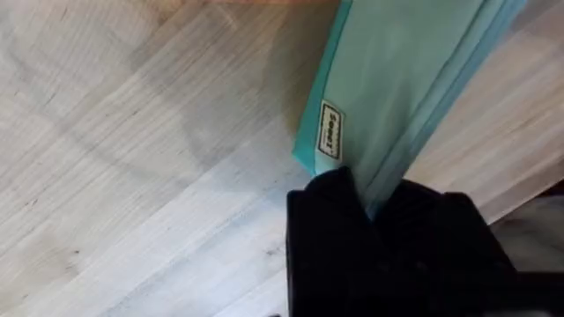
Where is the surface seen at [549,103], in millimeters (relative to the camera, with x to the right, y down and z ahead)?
(239, -52, 284)

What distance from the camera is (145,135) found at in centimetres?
22.4

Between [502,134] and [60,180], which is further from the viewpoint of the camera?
[502,134]

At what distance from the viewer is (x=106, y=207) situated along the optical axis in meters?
0.245

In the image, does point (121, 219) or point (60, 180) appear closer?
point (60, 180)

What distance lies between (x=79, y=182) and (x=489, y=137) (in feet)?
1.118

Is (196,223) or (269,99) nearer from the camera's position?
(269,99)

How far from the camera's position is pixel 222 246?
0.291 m

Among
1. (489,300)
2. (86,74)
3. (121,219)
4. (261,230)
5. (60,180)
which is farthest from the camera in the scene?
(261,230)

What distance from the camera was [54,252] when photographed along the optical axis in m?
0.256

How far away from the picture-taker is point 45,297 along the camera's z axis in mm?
276

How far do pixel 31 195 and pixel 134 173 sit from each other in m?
0.072

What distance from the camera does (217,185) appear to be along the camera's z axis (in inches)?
10.09

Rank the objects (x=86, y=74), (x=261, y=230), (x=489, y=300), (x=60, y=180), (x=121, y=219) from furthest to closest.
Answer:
(x=261, y=230)
(x=121, y=219)
(x=60, y=180)
(x=86, y=74)
(x=489, y=300)

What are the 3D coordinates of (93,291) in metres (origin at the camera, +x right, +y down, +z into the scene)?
(-0.164, 0.114, 0.283)

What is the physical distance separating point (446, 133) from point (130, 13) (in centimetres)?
25.5

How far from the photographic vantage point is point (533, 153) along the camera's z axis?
31.2 centimetres

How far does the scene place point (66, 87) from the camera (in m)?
0.199

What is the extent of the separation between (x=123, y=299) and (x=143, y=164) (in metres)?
0.148

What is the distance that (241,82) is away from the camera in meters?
0.219

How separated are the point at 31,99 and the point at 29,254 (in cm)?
13.1

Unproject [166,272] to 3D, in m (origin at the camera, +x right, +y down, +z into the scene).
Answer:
(-0.103, 0.101, 0.291)

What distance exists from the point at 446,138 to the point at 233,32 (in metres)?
0.201
